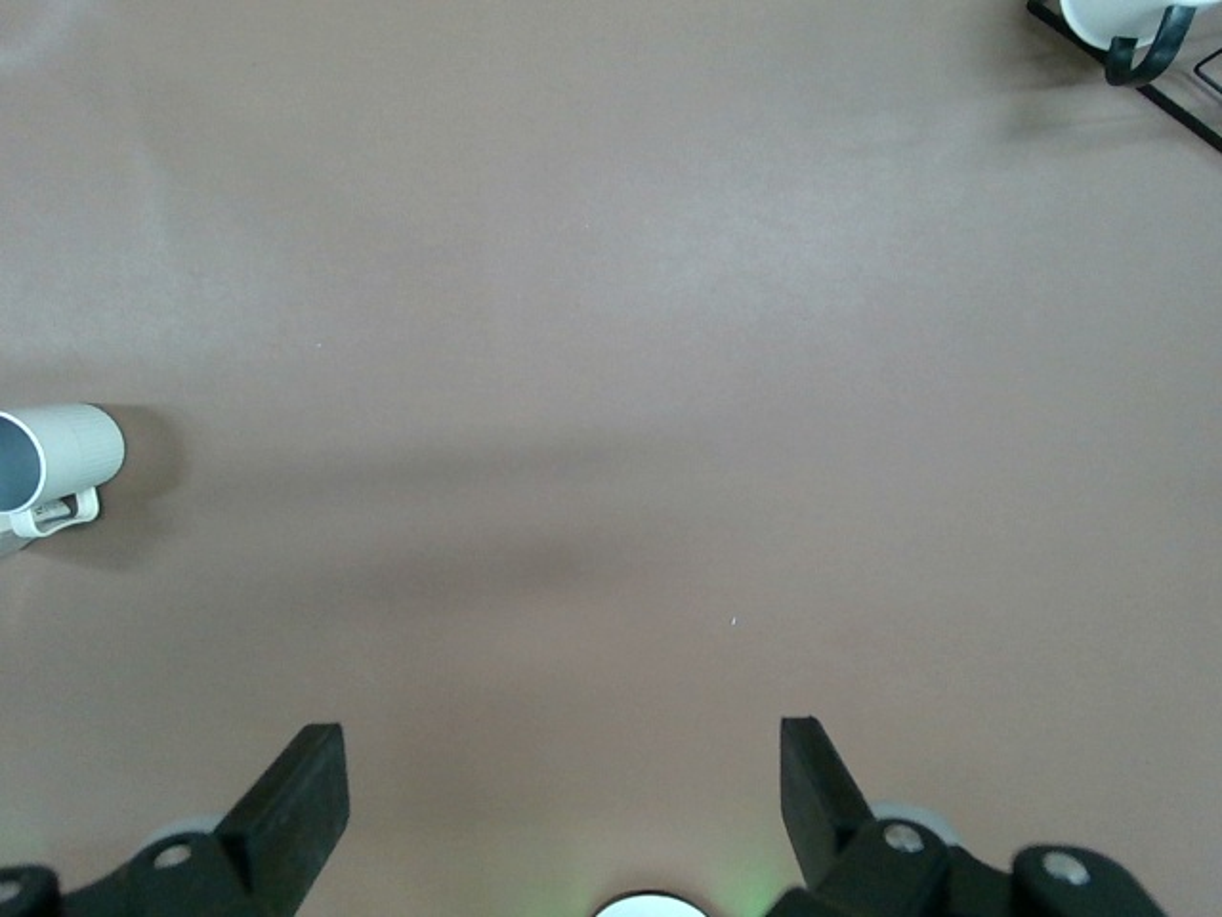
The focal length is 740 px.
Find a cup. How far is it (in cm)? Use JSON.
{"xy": [62, 449], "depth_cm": 58.0}
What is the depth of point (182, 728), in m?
0.714
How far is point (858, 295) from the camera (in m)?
0.611
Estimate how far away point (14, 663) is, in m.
0.711
